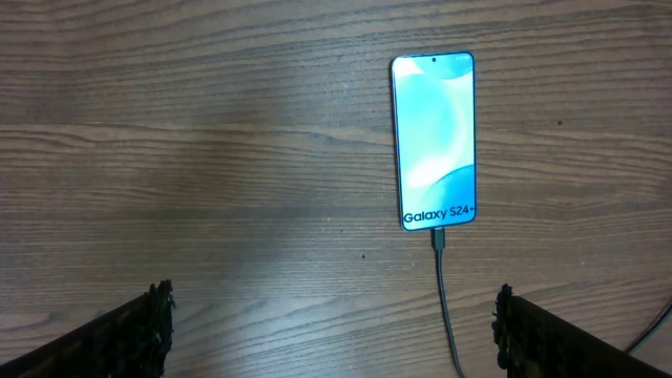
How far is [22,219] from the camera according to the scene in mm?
280

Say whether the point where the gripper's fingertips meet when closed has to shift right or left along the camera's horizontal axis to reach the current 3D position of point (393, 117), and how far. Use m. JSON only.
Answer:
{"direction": "right", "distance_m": 0.052}

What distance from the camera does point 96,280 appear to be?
11.74 inches

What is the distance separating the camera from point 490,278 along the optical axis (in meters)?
0.36

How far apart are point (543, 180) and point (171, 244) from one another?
1.185 ft

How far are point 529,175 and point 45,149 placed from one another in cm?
43.2

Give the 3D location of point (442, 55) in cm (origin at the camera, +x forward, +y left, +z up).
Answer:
(29.3, -9.1, 11.6)

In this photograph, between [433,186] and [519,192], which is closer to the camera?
[433,186]

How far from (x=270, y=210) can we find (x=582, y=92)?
320 mm

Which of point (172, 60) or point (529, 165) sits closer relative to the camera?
point (172, 60)

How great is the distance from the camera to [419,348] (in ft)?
1.19

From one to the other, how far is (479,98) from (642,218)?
0.24m

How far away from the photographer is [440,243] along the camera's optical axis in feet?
1.09

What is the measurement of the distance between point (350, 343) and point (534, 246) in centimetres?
21.8

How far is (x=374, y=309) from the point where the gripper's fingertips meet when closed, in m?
0.27

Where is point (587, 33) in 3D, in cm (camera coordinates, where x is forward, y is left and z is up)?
(31.7, -23.5, 14.7)

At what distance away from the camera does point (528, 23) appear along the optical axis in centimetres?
30.7

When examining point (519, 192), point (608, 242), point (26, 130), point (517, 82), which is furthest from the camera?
point (608, 242)

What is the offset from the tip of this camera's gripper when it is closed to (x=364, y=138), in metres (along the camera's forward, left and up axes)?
(0.211, -0.026, 0.080)

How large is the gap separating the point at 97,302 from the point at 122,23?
239mm

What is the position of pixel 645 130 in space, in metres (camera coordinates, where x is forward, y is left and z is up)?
(0.347, -0.317, 0.061)

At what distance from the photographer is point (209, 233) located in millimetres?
304

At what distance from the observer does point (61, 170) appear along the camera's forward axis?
0.28 metres

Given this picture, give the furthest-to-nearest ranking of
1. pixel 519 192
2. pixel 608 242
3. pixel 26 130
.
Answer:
pixel 608 242 > pixel 519 192 > pixel 26 130

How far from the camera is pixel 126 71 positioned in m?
0.27

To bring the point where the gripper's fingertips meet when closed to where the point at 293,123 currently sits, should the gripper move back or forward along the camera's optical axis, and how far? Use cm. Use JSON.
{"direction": "forward", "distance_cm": 20.0}

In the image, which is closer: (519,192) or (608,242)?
(519,192)
